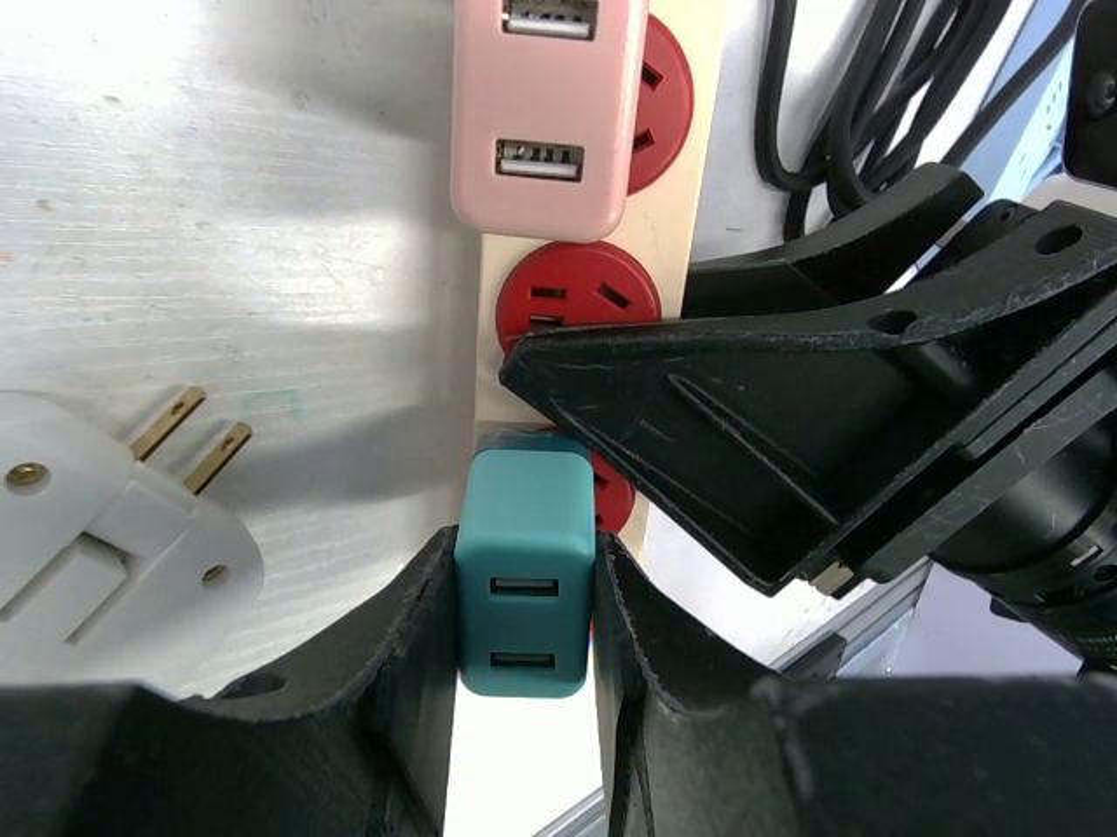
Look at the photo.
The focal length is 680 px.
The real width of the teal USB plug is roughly 2.4cm.
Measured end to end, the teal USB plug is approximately 5.4cm.
